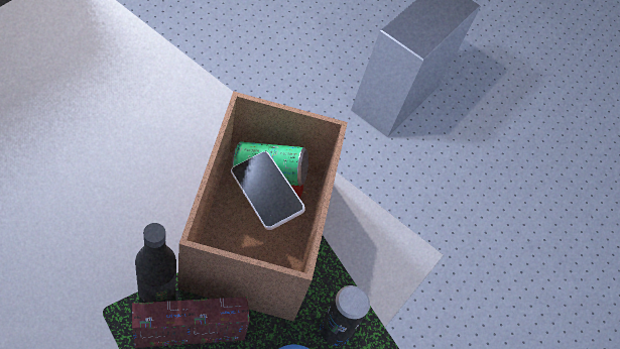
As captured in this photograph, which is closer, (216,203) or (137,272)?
(137,272)

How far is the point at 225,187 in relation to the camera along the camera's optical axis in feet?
4.039

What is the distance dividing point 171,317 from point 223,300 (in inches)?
3.20

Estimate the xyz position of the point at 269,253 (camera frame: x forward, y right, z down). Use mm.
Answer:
(1175, -70, 138)

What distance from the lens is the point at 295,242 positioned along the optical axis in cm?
119.6

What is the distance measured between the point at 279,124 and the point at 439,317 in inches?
49.96

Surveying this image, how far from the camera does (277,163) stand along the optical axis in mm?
1132

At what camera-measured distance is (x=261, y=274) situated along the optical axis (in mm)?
999

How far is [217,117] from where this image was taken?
1.316 meters

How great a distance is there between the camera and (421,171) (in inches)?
99.13

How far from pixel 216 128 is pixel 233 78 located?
4.381 feet

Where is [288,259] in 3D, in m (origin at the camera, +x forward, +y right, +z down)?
(1.175, -0.037, 0.148)

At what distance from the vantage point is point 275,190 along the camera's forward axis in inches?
42.51

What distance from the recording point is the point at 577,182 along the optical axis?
8.592ft

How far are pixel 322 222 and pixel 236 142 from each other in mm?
293

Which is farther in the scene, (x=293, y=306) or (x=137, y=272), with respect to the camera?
(x=293, y=306)
